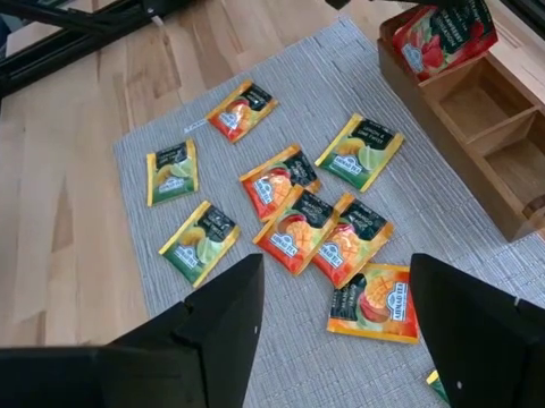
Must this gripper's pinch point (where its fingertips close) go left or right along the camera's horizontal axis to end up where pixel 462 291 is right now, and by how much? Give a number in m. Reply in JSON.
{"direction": "right", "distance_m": 0.018}

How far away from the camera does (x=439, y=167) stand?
0.348 metres

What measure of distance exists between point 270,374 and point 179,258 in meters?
0.155

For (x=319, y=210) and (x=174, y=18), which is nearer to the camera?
(x=319, y=210)

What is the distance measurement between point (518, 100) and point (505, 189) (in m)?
0.098

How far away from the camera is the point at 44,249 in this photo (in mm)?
480

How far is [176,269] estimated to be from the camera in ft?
1.317

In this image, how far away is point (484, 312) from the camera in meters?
0.065

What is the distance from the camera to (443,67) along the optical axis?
34.4 cm

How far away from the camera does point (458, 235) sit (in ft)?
1.031

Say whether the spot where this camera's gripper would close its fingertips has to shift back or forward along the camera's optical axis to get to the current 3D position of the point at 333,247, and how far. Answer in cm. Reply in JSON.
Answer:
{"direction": "forward", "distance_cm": 23.7}

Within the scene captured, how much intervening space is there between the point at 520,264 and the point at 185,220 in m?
0.335

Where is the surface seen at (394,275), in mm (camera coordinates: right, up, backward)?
(109, -64, -317)

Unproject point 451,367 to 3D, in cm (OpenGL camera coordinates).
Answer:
(4.0, -3.7, -7.9)

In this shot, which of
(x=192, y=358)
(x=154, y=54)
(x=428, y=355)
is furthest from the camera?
(x=154, y=54)

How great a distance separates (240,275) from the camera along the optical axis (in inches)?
3.48

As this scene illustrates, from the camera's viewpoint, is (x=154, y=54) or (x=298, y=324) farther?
(x=154, y=54)

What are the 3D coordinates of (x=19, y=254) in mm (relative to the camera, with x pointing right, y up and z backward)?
(-315, -63, -491)

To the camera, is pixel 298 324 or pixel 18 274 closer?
pixel 298 324

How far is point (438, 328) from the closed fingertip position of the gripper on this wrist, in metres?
0.032

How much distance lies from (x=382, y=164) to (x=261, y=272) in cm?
29.6

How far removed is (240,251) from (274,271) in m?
0.045

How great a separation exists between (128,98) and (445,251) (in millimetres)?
480

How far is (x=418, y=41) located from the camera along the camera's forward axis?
35.3 cm

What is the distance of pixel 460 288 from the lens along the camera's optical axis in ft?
0.247

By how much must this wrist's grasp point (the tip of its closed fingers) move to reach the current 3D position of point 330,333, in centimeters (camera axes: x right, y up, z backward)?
(3.0, -9.5, -21.0)

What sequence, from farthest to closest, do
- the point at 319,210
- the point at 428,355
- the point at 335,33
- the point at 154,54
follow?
the point at 154,54 > the point at 335,33 > the point at 319,210 > the point at 428,355
